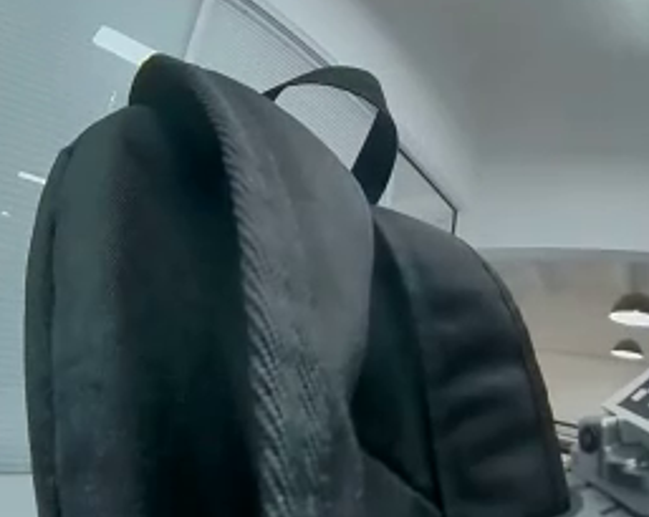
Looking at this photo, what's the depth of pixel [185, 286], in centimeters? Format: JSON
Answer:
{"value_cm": 7.6}
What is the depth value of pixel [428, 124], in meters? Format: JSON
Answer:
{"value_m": 2.318}
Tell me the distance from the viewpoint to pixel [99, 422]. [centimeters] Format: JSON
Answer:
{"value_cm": 5.6}
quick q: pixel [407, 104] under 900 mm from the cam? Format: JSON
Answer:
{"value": false}
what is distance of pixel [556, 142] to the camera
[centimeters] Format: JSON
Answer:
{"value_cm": 261.9}
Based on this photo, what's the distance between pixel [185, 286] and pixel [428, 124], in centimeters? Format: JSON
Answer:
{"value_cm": 246.2}
